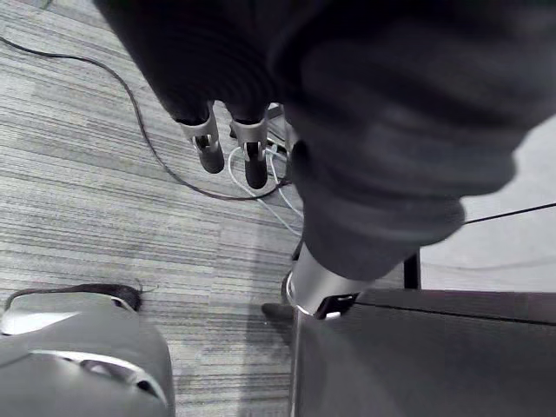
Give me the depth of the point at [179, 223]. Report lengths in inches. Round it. Around 24 in.
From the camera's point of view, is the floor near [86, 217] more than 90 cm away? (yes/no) no
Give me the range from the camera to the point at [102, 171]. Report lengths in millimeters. I'd say 567 mm.
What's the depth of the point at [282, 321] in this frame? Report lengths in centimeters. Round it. Roughly 65 cm.
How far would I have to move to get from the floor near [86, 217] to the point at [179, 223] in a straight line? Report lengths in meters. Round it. I'd say 0.18 m.
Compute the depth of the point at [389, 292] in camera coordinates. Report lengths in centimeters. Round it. Somewhere near 25 cm.
